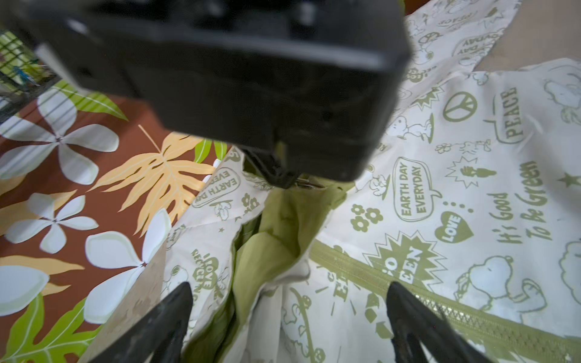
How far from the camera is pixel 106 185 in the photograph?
0.387 meters

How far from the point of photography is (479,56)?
0.270m

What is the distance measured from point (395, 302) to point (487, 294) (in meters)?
0.121

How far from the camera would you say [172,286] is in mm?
240

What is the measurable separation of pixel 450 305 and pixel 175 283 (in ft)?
0.897

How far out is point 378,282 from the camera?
187mm

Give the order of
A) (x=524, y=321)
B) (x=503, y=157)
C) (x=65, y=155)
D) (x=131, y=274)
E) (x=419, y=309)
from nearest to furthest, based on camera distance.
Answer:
1. (x=419, y=309)
2. (x=524, y=321)
3. (x=503, y=157)
4. (x=65, y=155)
5. (x=131, y=274)

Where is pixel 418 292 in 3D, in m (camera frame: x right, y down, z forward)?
(0.108, 0.088, 0.169)

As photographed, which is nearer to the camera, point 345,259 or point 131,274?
point 345,259

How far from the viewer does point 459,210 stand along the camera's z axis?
0.187 meters

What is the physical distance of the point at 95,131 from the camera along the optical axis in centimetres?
36.7

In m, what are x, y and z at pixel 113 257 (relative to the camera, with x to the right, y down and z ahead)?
(-0.350, 0.145, 0.405)

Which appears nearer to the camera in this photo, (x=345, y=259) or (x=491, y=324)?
(x=491, y=324)

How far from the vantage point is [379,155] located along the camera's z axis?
25.3cm

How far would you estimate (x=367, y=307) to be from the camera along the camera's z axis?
0.180 meters

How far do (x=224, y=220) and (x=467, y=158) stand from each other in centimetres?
28.0

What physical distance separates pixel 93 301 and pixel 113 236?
0.390ft

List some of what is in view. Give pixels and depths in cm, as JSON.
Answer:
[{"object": "jacket", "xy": [471, 188], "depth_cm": 19.3}]
